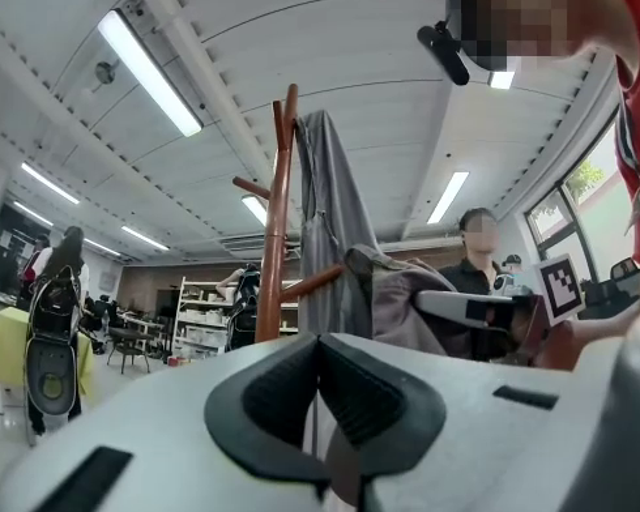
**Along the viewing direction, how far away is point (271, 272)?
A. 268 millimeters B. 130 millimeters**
A

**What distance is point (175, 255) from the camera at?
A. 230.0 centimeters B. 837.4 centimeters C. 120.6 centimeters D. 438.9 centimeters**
D

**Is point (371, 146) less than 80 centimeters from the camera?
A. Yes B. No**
B

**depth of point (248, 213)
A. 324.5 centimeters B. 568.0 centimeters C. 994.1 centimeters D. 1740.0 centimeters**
A

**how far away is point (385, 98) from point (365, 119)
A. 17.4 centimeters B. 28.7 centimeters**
B

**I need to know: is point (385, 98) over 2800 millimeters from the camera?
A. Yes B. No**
B

